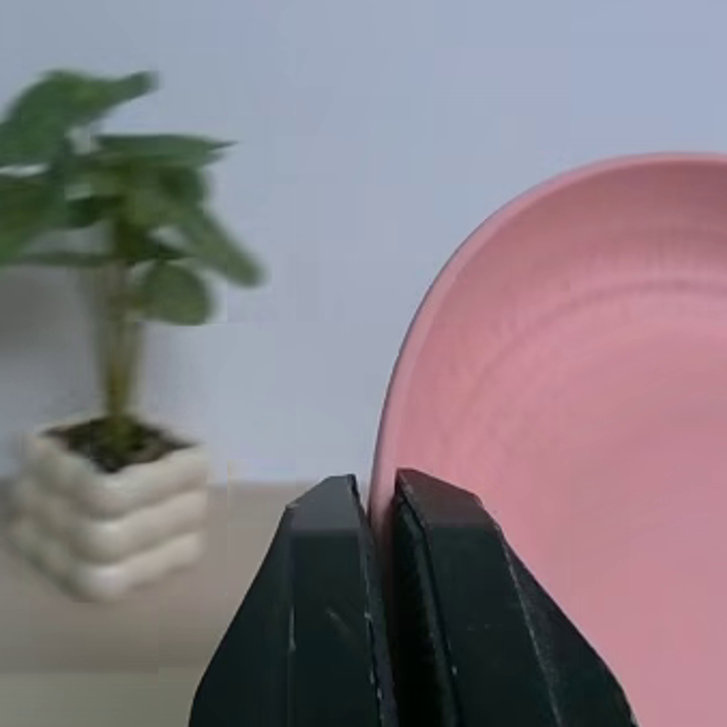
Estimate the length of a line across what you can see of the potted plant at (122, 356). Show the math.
Actual span ≈ 28.3 cm
Opposite edges: (54, 71), (174, 570)
Apparent span = √((174 − 54)² + (570 − 71)²) = 513 px
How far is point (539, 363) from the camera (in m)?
0.15
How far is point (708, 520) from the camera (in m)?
0.14
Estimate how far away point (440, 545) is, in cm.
7.7
